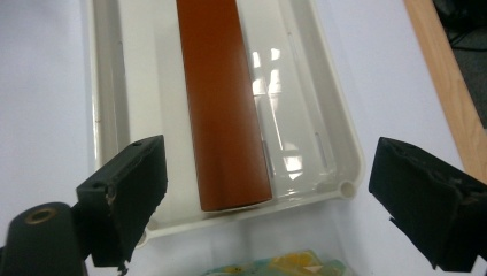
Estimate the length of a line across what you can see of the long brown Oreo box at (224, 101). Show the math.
Real size ≈ 4.6 cm
Edge pixels: (189, 107), (252, 97)
Apparent size = √((252 − 189)² + (107 − 97)²) = 64 px
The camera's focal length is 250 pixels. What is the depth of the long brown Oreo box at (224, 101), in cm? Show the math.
Distance from the camera = focal length × real size / apparent size = 250 × 4.6 / 64 = 18.0 cm
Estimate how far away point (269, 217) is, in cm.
22.1
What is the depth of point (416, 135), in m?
0.275
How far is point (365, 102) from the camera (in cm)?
27.2
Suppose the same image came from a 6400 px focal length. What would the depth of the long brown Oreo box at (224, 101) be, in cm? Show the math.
Distance from the camera = focal length × real size / apparent size = 6400 × 4.6 / 64 = 460.0 cm
